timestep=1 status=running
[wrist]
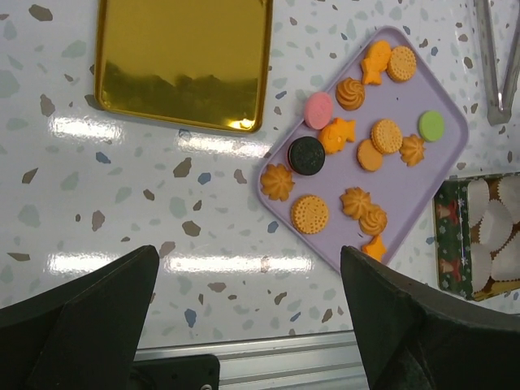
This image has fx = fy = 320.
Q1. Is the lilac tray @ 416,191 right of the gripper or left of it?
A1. In this image, the lilac tray @ 416,191 sits on the gripper's right.

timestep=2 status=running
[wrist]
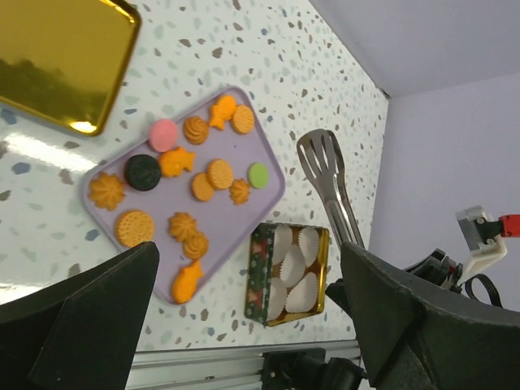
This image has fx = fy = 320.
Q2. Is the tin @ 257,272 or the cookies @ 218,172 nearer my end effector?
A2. Relative to the fingertips, the closer of the tin @ 257,272 and the cookies @ 218,172 is the cookies.

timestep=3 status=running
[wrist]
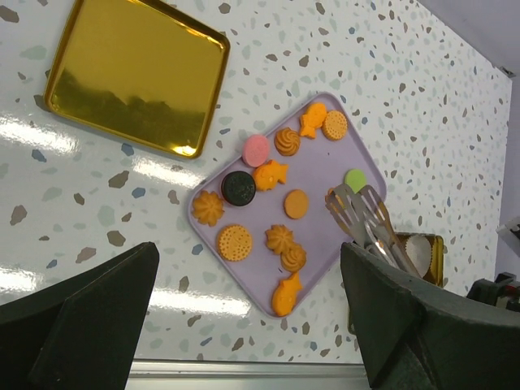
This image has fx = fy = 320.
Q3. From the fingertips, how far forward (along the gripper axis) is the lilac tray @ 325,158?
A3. Along the tool axis, the lilac tray @ 325,158 sits beyond the tool tip by 29.8 cm.

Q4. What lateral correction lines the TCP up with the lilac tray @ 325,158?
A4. The left/right displacement of the lilac tray @ 325,158 relative to the tool tip is 10.5 cm to the right.

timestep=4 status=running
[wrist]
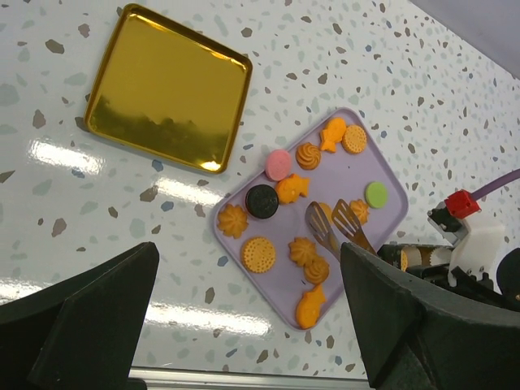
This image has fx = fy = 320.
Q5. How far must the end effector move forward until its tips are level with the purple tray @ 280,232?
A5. The approach-axis offset between the TCP and the purple tray @ 280,232 is 18.0 cm.

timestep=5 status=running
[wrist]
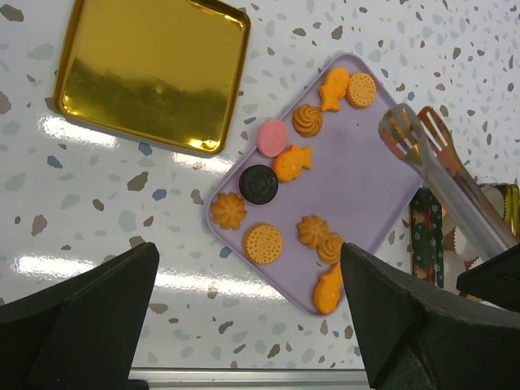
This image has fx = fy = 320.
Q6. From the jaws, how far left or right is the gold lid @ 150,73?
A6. The left-right offset of the gold lid @ 150,73 with respect to the end effector is 11.3 cm to the left.

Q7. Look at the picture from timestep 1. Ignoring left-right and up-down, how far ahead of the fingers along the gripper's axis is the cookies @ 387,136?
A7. The axial distance from the jaws to the cookies @ 387,136 is 25.6 cm.

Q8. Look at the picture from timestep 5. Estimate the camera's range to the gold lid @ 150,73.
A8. From the lens, the gold lid @ 150,73 is about 33.8 cm away.

